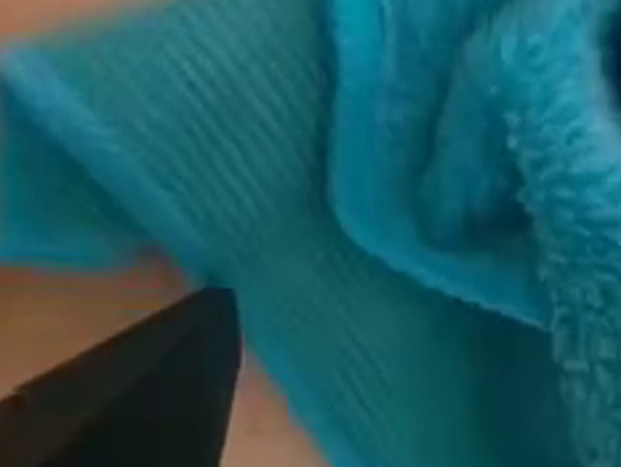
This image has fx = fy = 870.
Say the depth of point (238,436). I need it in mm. 125 millimetres
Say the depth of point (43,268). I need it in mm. 116 millimetres
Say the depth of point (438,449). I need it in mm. 123 millimetres
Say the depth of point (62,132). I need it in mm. 104 millimetres
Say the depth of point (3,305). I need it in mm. 117 millimetres
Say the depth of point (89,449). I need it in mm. 72 millimetres
